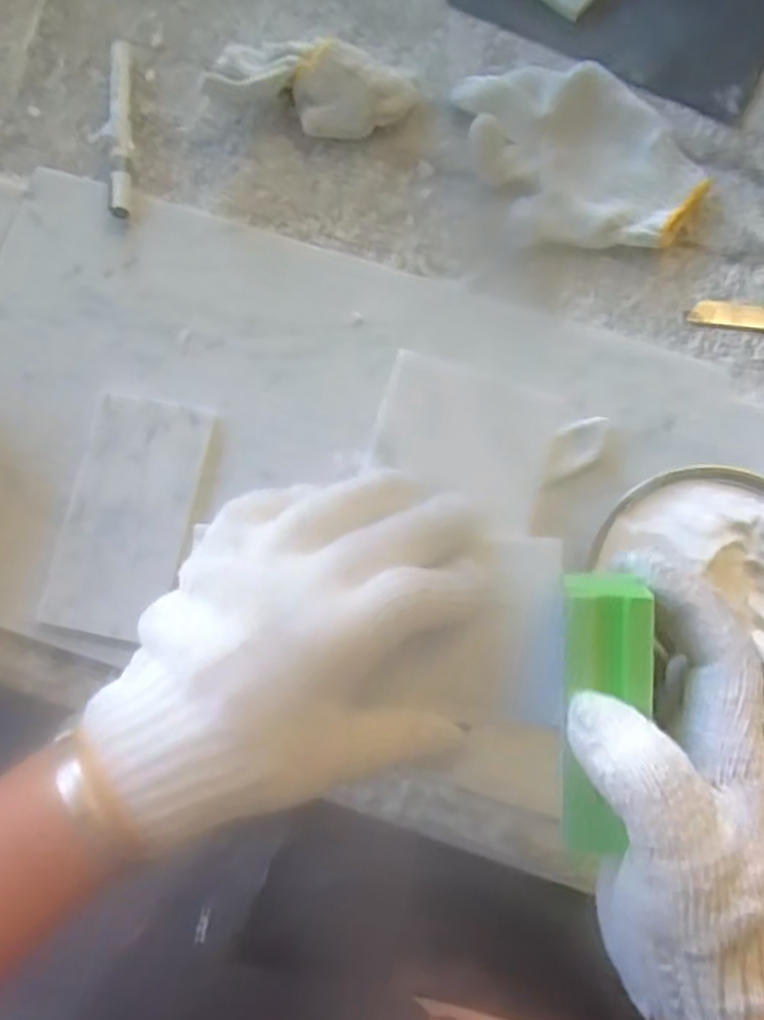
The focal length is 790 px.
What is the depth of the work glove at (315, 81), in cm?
53.0
